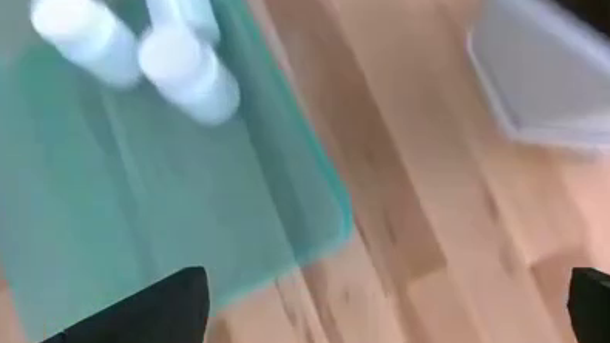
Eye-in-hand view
I'd like the distance from the camera to the surface at [380, 314]. Answer: around 305 mm
Looking at this photo, what's the depth of the surface at [145, 61]? Answer: around 291 mm
Which is further into the scene, the surface at [504, 283] or the surface at [25, 130]? Answer: the surface at [25, 130]
how far away is the surface at [530, 198] from the camera in this shot Answer: around 304 mm
How far off is the surface at [476, 183] from whoever took this picture? Answer: around 312 mm
distance from the surface at [476, 183] to the surface at [25, 130]? Answer: around 318 mm
Let me know the depth of the surface at [493, 235]. Answer: around 303 mm
